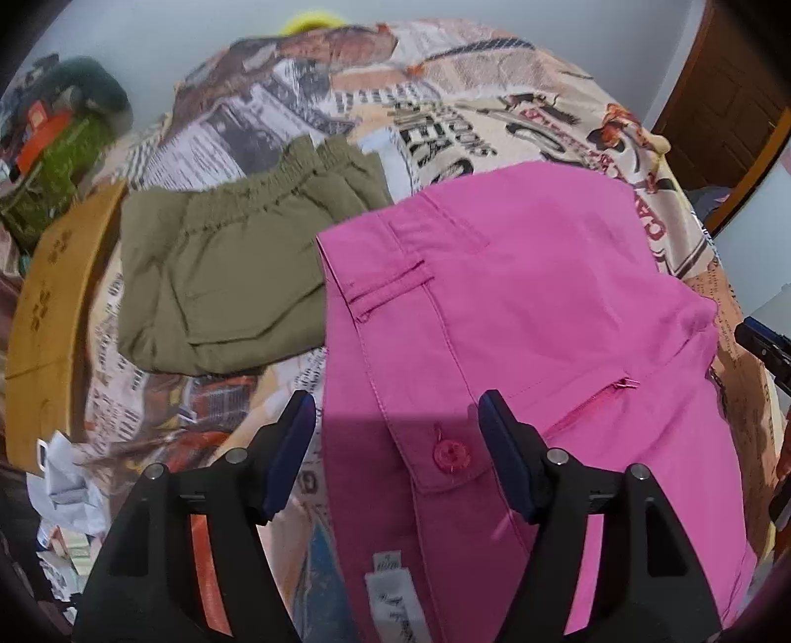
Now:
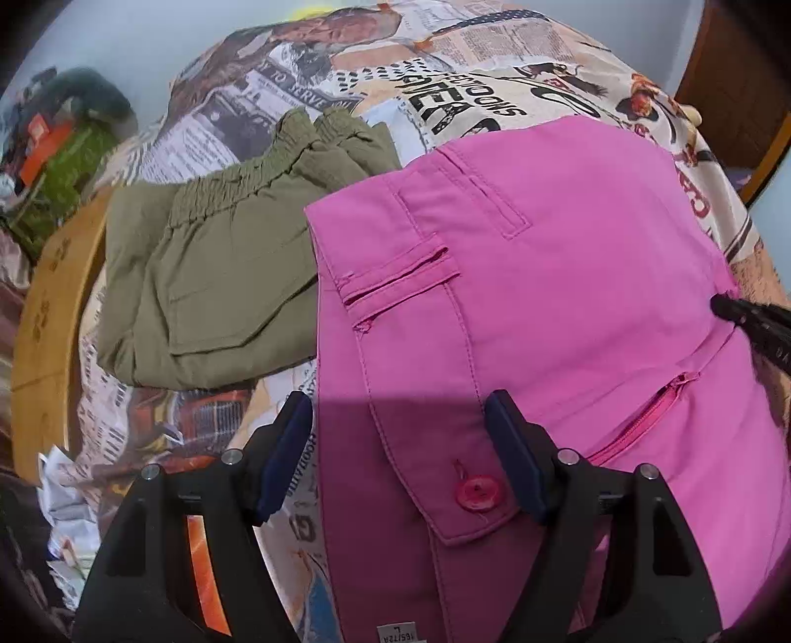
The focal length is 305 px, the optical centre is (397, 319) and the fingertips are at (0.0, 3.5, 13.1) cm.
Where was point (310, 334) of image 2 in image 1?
[317, 327]
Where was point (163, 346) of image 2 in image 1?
[182, 336]
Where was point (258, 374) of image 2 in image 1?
[269, 361]
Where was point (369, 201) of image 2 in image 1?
[366, 230]
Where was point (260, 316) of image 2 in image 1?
[273, 313]
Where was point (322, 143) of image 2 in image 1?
[324, 169]
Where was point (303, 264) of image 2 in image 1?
[311, 272]
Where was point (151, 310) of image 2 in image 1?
[170, 305]
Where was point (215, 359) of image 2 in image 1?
[231, 348]
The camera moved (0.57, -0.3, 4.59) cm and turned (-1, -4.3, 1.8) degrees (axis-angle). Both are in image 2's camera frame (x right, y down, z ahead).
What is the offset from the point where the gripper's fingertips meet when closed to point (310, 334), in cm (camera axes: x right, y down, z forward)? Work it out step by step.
Match in image 1: (317, 327)
Lens distortion: small
Without the rotation = (317, 327) rotated by (1, 4.3, -1.8) degrees = (341, 324)
Shift in x = 341 − 310 = 31 px
Pixels from centre = 341 − 397 = -56 px
Depth = (focal length × move right − pixels from centre × move ahead) ÷ shift = (305 × 0.57 − (-56) × 4.59) ÷ 31 = (173.85 − (-257.04)) ÷ 31 = 430.89 ÷ 31 = 13.9 cm
Right of the camera = (x − centre x) × depth ÷ focal length = (310 − 397) × 13.9 ÷ 305 = -4.0 cm
Down from the camera = (y − centre y) × depth ÷ focal length = (334 − 319) × 13.9 ÷ 305 = 0.7 cm
Offset = (right, down, depth) − fingertips = (-4.0, 0.7, 13.9) − (0.0, 3.5, 13.1) = (-4.0, -2.8, 0.8) cm
If I closed now, would that point be between the fingertips? no
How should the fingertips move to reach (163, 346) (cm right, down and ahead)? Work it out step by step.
Match in image 1: (182, 336)
Lens distortion: too large to triangulate
Depth ≈ 15.7 cm
Right of the camera ≈ -15.5 cm
Down from the camera ≈ 1.8 cm
Offset = (right, down, depth) − fingertips = (-15.5, 1.8, 15.7) − (0.0, 3.5, 13.1) = (-15.5, -1.7, 2.6) cm
If I closed now, would that point be between the fingertips? no
